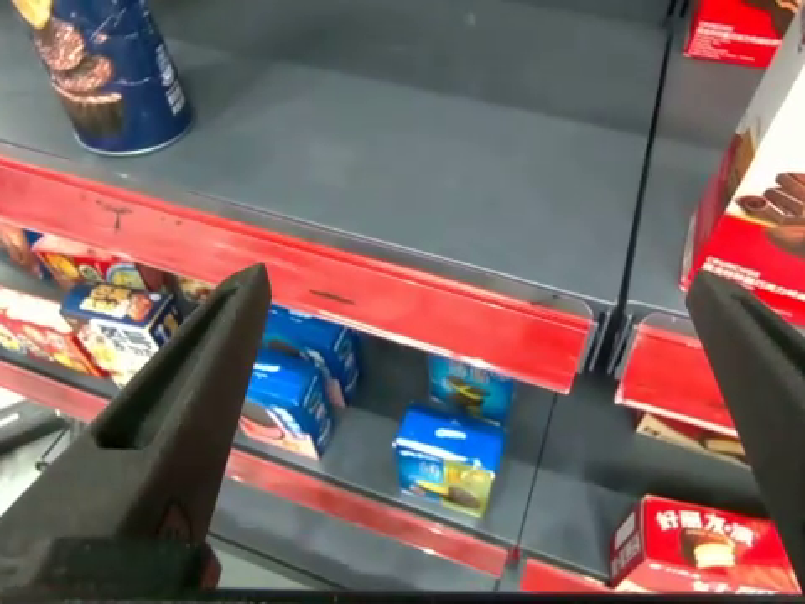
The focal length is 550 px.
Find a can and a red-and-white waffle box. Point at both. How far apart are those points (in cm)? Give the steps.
Can: at (98, 41), depth ≈ 26.4 cm
Red-and-white waffle box: at (686, 547), depth ≈ 47.2 cm
Difference in the image plane ≈ 51.1 cm
Depth difference = 47.2 - 26.4 = 20.8 cm
Distance = √(difference in the image plane² + depth difference²) = √(51.1² + 20.8²) = 55.2 cm
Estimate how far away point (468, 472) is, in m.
0.513
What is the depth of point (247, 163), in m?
0.315
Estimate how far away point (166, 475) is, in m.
0.075
